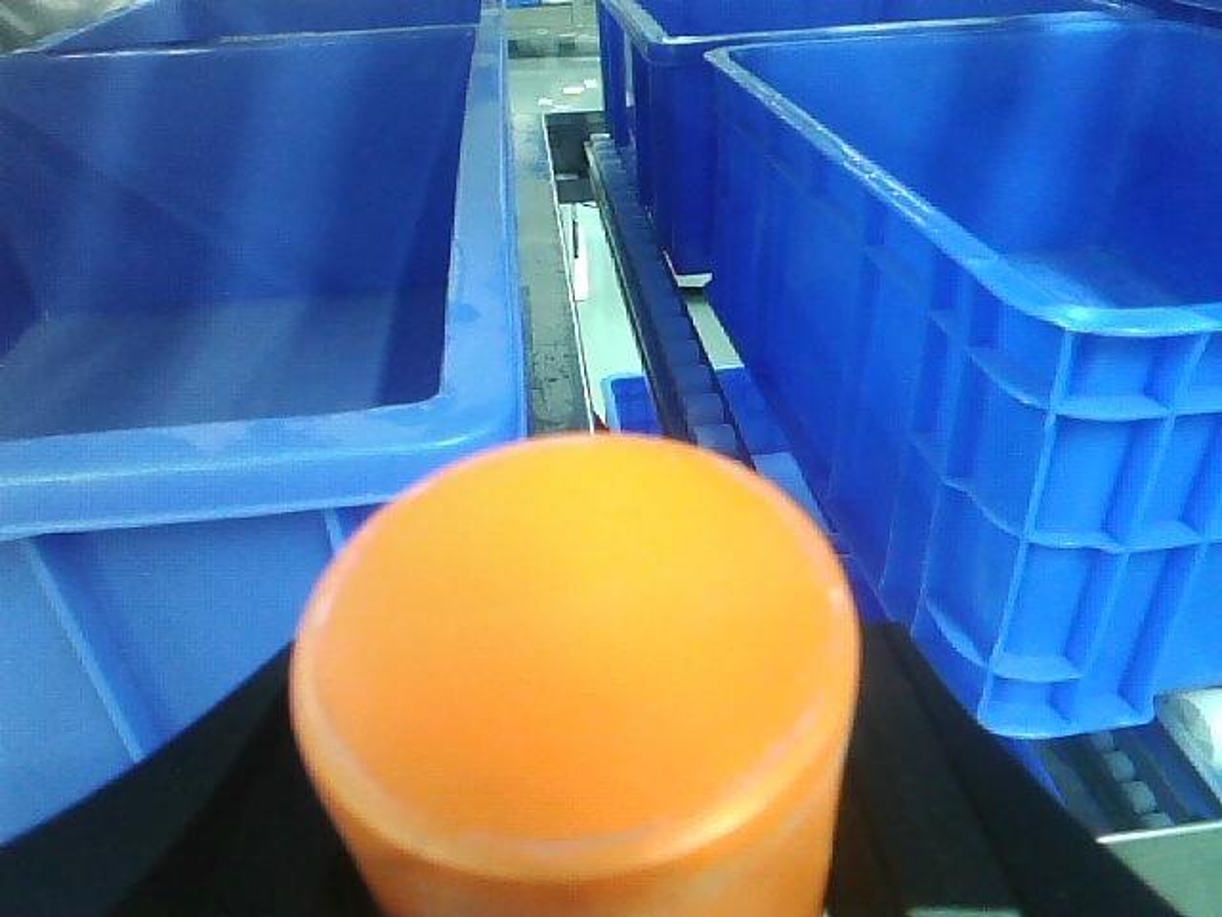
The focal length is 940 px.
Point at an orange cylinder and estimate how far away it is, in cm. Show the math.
Pixel: (575, 631)
Endpoints: (291, 674), (860, 674)
Apparent size = 860 - 291 = 569 px
Actual size: about 4.6 cm
Depth = focal length * actual size / apparent size = 940 * 4.6 / 569 = 7.6 cm
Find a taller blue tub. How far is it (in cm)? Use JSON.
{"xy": [1032, 383], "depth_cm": 25.1}
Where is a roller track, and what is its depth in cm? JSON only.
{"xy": [659, 344], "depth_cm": 61.0}
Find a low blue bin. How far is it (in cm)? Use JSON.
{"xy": [249, 447], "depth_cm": 18.5}
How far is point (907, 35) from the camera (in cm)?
59.3
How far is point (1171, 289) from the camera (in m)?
0.621
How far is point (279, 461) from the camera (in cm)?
18.1
